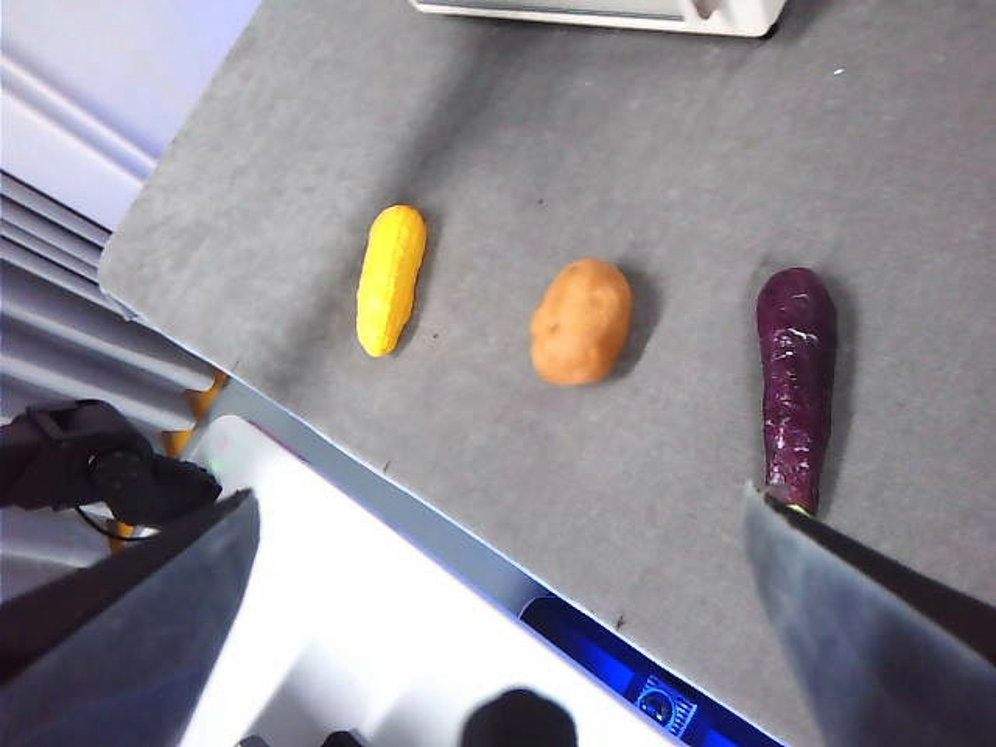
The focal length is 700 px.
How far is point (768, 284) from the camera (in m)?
0.432
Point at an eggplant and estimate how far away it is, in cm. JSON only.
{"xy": [797, 382], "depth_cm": 39.4}
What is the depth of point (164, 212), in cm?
81.7
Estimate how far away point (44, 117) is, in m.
1.279
